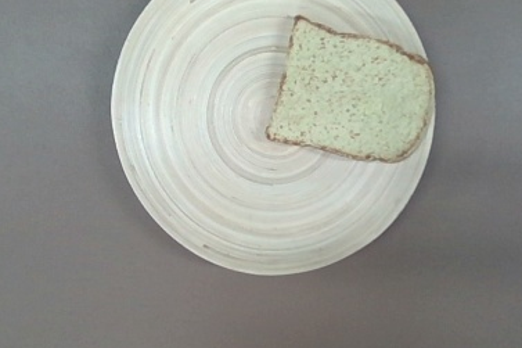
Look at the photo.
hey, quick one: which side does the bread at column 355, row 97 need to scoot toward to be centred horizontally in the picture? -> left
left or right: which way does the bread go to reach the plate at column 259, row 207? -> left
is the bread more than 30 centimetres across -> nope
